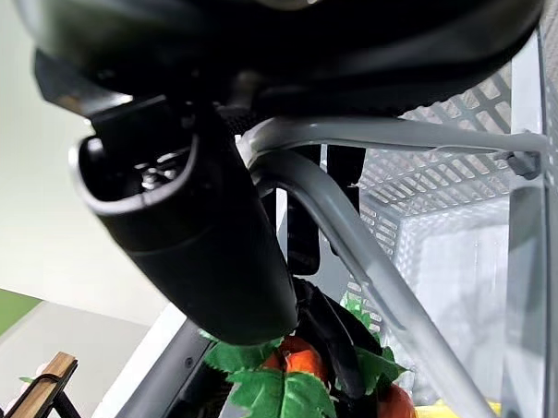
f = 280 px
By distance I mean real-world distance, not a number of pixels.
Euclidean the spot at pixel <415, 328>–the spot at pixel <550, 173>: 152mm
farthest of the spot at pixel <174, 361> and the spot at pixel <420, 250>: The spot at pixel <420, 250>
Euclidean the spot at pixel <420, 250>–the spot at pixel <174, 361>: 344mm
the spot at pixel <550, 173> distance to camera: 166mm
